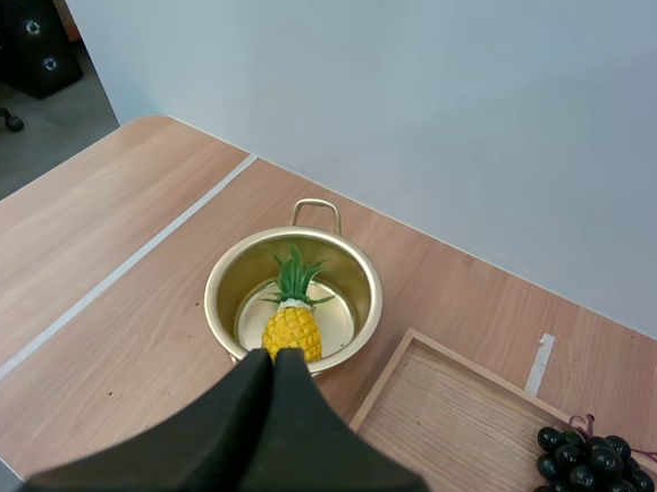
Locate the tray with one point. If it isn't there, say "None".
<460, 437>
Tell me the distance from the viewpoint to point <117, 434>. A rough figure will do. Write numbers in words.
thirty-nine centimetres
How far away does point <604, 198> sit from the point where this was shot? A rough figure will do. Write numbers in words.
forty centimetres
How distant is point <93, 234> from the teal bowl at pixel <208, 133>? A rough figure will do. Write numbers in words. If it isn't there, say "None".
None
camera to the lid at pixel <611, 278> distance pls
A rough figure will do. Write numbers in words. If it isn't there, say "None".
None
